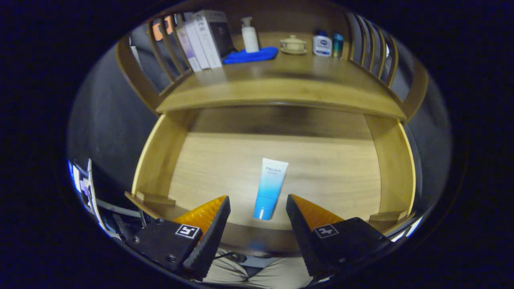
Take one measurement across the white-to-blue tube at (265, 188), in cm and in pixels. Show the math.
Actual span ~ 3.7 cm
Edge pixels: (258, 187), (280, 192)
Span in pixels = sqrt((280 - 258)**2 + (192 - 187)**2) = 23 px
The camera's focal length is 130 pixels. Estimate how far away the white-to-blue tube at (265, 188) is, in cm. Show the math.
Distance = focal length * actual span / span in pixels = 130 * 3.7 / 23 = 20.9 cm
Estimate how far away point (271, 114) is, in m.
0.305
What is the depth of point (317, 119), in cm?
28.0
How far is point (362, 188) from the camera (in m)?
0.182
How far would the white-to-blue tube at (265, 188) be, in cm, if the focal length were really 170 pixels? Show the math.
Distance = focal length * actual span / span in pixels = 170 * 3.7 / 23 = 27.3 cm
